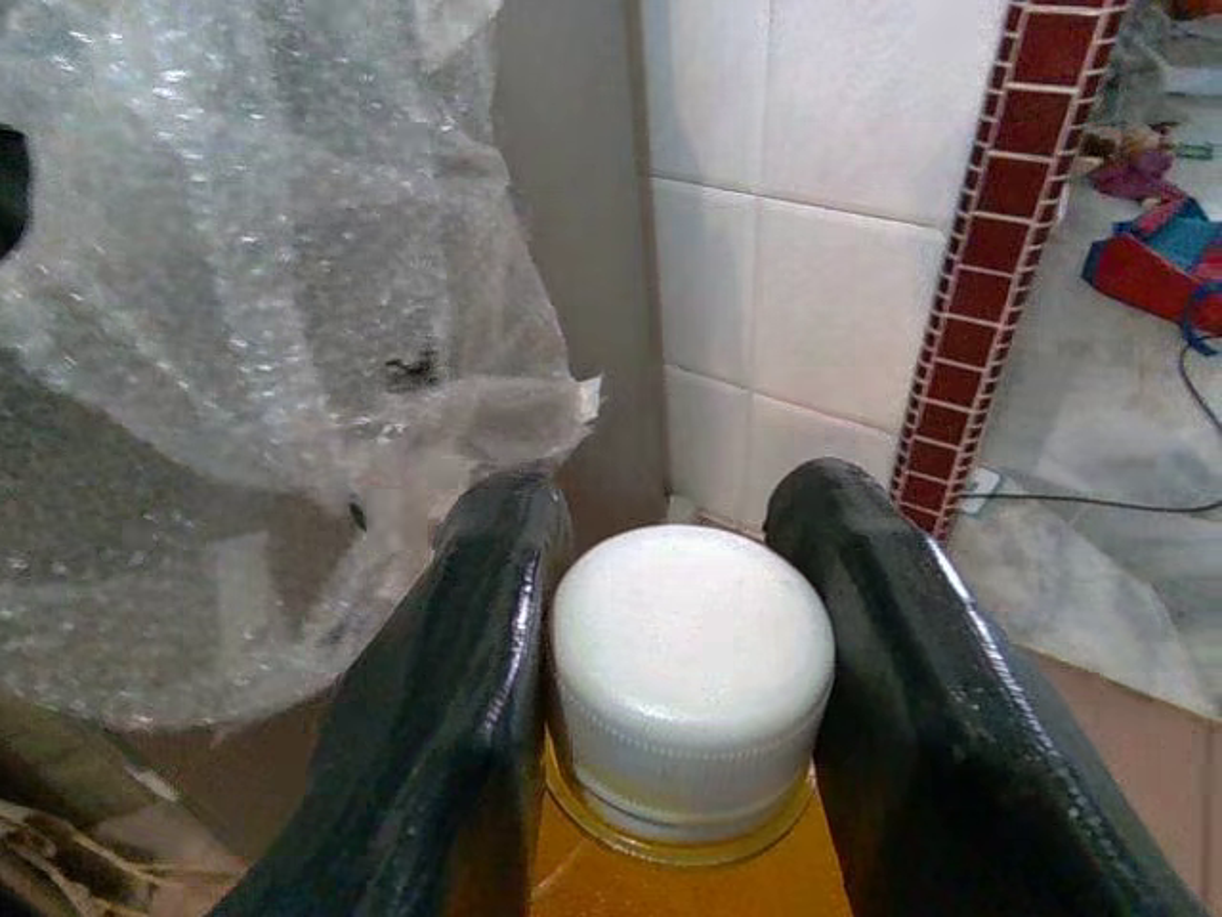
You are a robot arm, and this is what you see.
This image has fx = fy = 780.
(1) I'm curious how wide the white ribbed cap at pixel x=694, y=658 is. Measure in centimetres.
Solution: About 2.4 centimeters
(2) What's the depth to the white ribbed cap at pixel x=694, y=658, in centimetres?
Solution: About 6.9 centimeters
